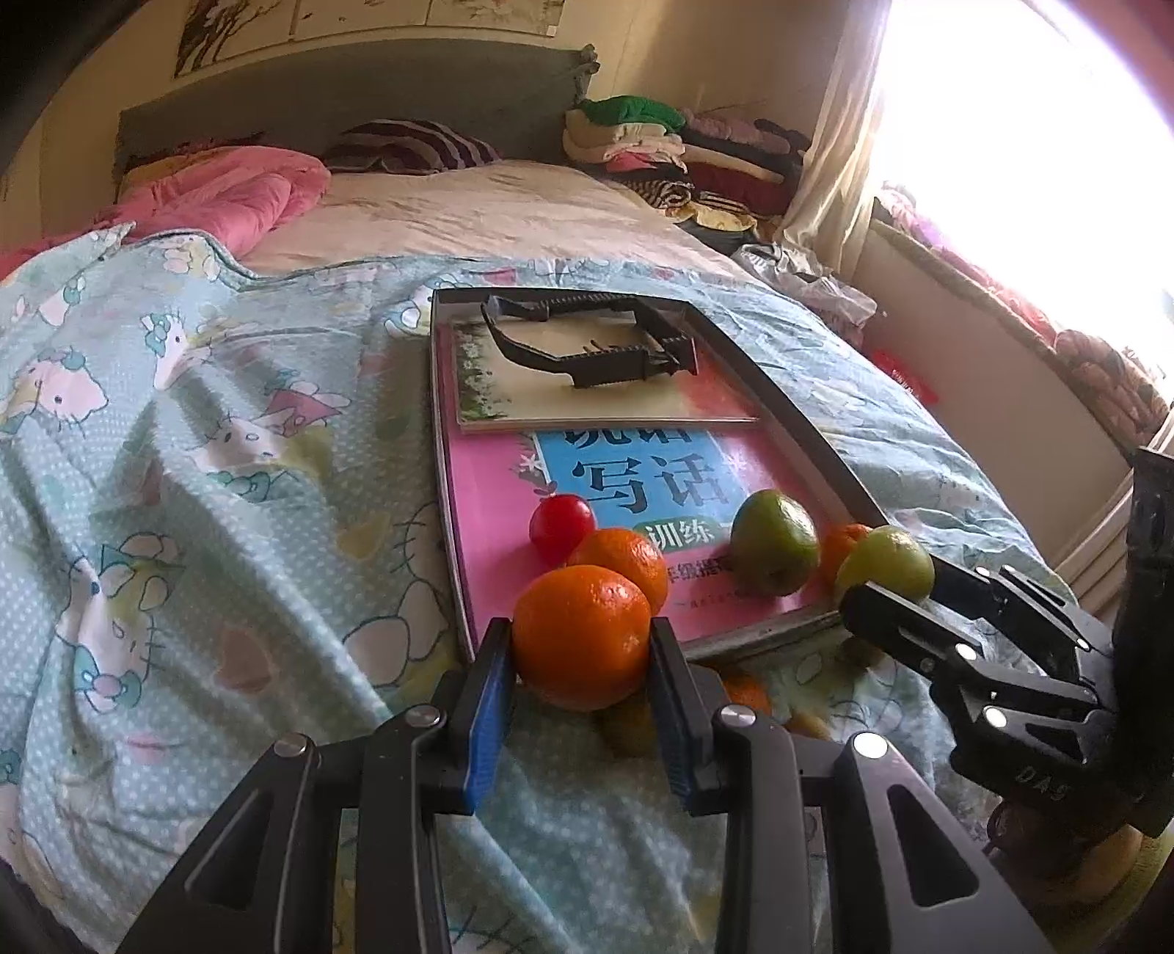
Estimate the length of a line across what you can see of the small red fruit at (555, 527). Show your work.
True size ~ 2.8 cm
Edges: (535, 549), (582, 499)
Apparent size = sqrt((582 - 535)**2 + (549 - 499)**2) = 69 px
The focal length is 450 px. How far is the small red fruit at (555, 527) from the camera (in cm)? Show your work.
Distance from the camera = focal length * true size / apparent size = 450 * 2.8 / 69 = 18.3 cm
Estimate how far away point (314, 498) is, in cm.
19.2
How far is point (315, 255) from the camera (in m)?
0.424
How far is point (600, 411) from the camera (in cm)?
26.3
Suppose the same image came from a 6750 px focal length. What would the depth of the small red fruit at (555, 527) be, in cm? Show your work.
Distance from the camera = focal length * true size / apparent size = 6750 * 2.8 / 69 = 273.9 cm
